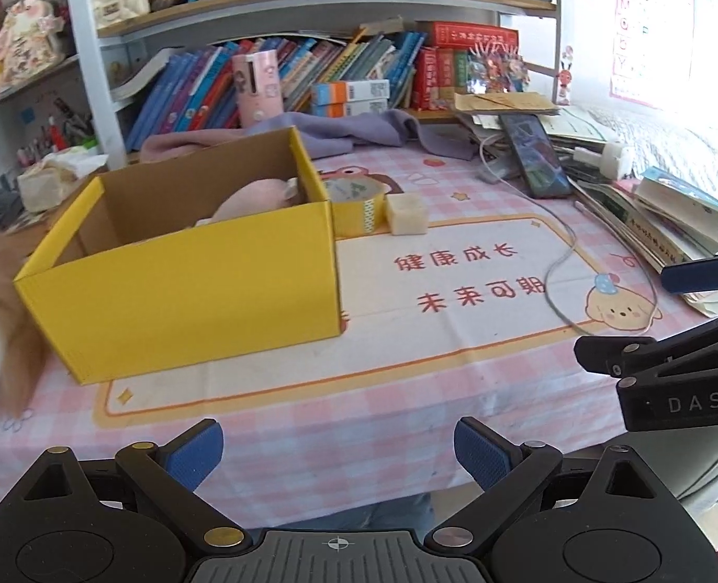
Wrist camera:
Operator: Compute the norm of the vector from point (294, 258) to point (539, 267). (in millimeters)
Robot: Around 267 millimeters, point to point.
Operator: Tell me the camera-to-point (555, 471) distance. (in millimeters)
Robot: About 77 millimeters from the camera.
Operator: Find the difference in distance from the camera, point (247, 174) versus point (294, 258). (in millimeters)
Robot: Point (247, 174) sits 156 millimeters further back.
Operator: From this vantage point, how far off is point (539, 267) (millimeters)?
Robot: Point (539, 267) sits about 386 millimeters away.
